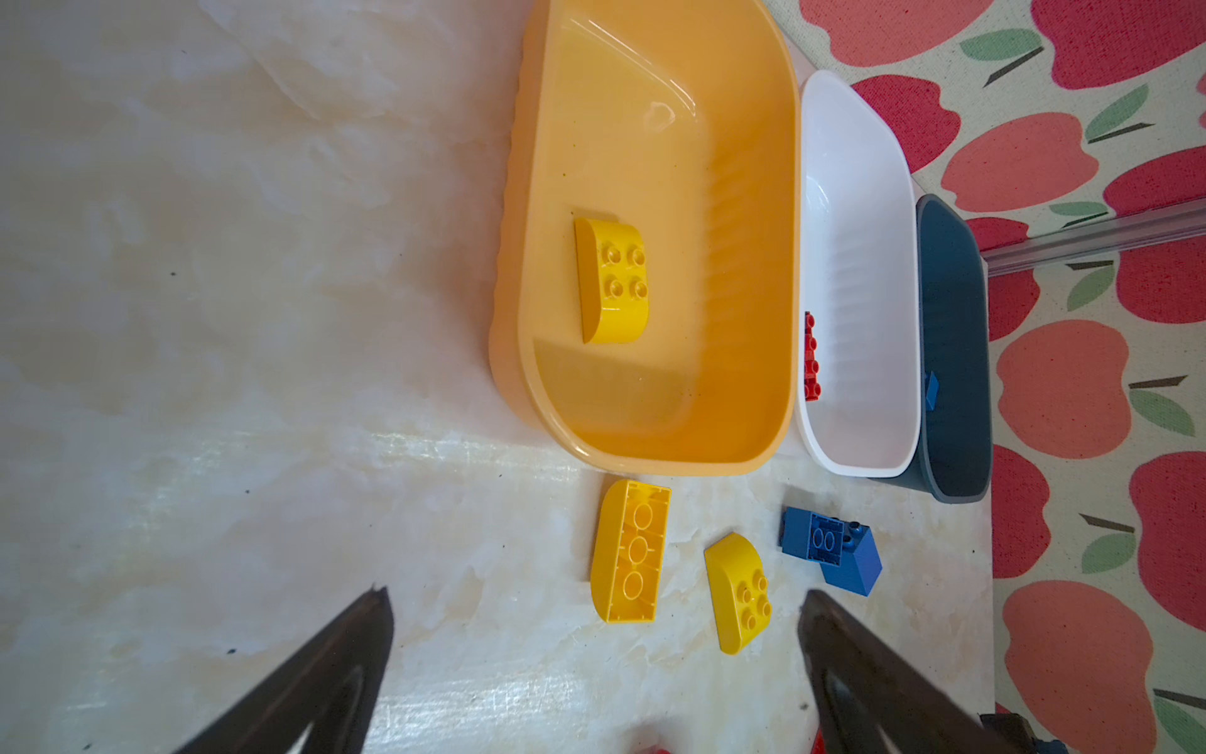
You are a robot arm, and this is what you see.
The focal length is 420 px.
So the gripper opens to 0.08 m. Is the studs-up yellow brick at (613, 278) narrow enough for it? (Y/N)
Y
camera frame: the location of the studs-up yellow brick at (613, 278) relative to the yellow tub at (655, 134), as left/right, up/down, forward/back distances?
0.029 m left, then 0.096 m down, then 0.051 m back
